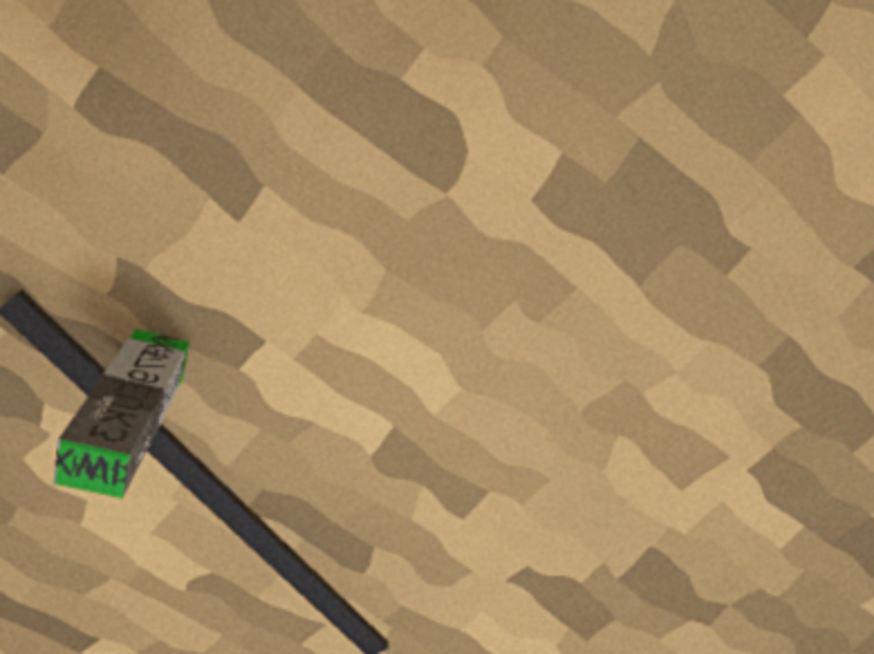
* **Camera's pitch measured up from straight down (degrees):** 26°
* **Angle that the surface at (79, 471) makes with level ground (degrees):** 0°
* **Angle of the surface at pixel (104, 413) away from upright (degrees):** 0°
